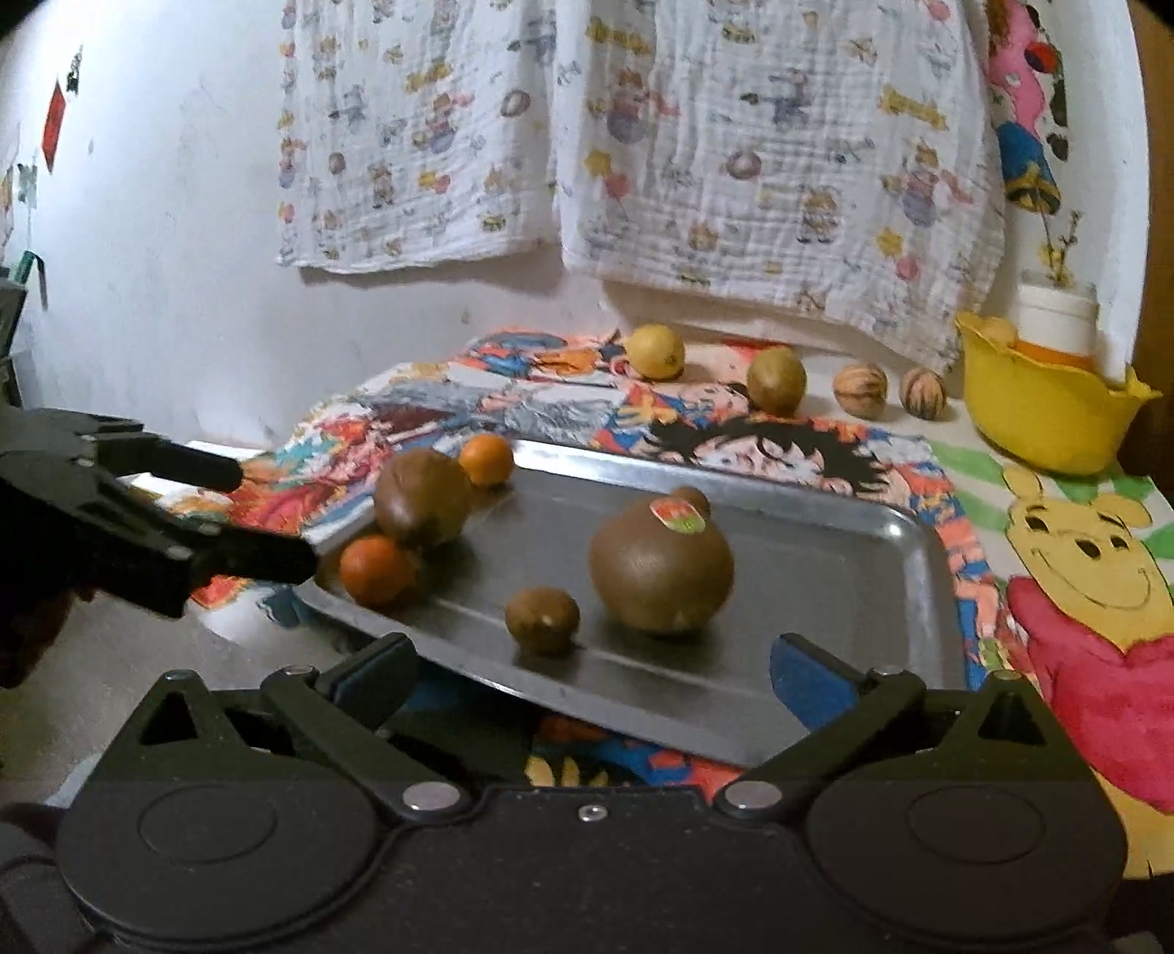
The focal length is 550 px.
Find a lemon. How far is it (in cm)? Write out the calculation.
Position in the image: (655, 353)
Edge pixels: (624, 352), (684, 352)
Size in pixels = 684 − 624 = 60 px
True size ≈ 6.0 cm
Distance = focal length × true size / size in pixels = 550 × 6.0 / 60 = 55.0 cm
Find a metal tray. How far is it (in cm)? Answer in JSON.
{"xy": [844, 529], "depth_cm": 29.3}
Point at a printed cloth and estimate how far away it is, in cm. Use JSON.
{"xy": [661, 147], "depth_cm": 47.2}
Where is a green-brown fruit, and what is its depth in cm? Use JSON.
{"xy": [776, 380], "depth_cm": 43.1}
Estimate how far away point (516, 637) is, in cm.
21.3
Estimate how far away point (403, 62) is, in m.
0.514
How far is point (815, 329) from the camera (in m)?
0.530
